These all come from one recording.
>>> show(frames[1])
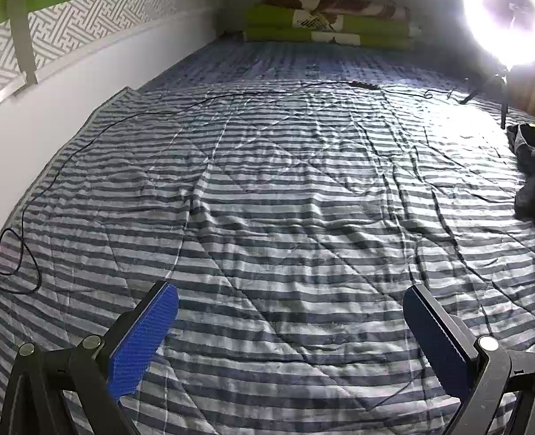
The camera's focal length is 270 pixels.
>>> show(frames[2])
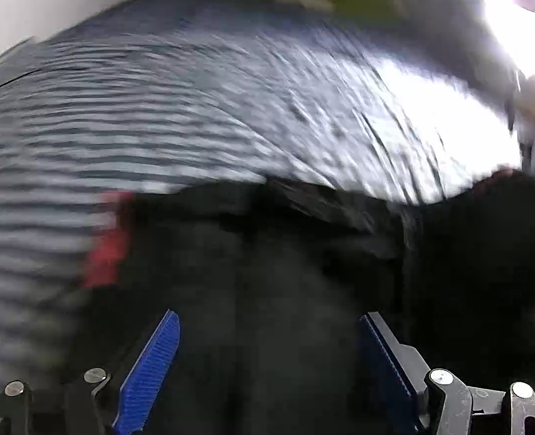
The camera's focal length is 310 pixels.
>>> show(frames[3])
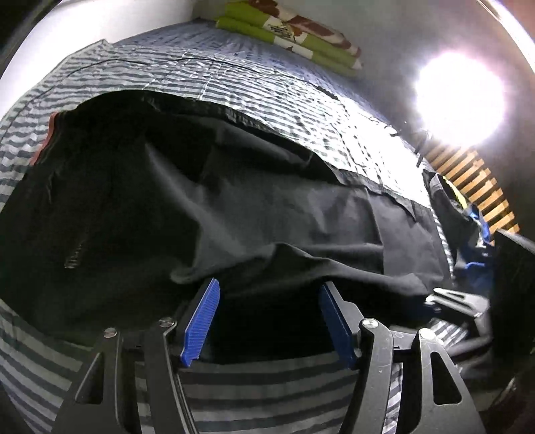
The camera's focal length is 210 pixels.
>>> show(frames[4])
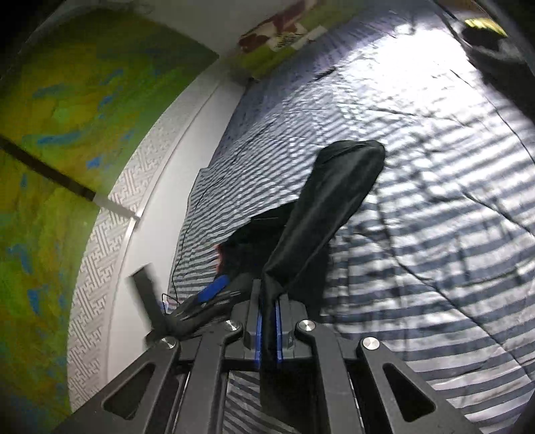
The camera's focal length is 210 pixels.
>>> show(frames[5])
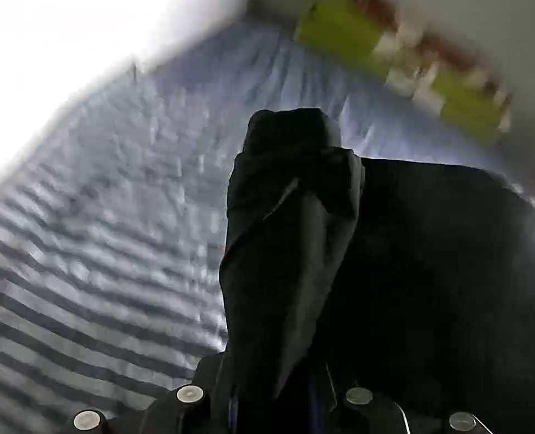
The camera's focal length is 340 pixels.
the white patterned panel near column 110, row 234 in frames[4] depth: 586 millimeters
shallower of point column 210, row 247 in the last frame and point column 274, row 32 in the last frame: point column 210, row 247 in the last frame
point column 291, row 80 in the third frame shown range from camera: 464 millimeters
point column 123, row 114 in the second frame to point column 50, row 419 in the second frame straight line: 328 millimeters
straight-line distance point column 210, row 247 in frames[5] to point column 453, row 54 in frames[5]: 1217 millimeters
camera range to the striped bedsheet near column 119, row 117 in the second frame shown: 303 millimeters
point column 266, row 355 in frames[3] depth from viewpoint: 121 millimeters
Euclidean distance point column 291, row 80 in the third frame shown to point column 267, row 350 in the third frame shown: 604 millimeters
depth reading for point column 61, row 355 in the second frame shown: 144 millimeters
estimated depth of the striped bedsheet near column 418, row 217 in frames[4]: 161 millimeters
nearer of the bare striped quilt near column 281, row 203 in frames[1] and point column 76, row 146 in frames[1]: the bare striped quilt near column 281, row 203 in frames[1]
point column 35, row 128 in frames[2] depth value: 277 millimeters
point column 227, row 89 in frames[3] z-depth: 311 millimeters
